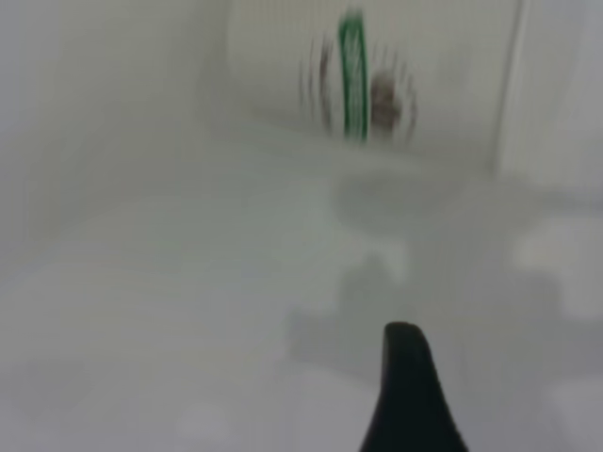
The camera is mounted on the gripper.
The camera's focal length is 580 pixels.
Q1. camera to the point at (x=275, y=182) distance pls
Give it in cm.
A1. 31.2

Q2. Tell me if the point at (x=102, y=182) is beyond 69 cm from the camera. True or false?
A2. False.

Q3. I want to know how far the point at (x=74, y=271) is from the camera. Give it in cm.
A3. 33.2

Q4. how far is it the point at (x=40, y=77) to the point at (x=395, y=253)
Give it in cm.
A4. 22.6

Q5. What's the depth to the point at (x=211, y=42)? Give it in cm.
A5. 31.9

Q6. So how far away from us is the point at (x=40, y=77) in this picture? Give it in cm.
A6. 33.6

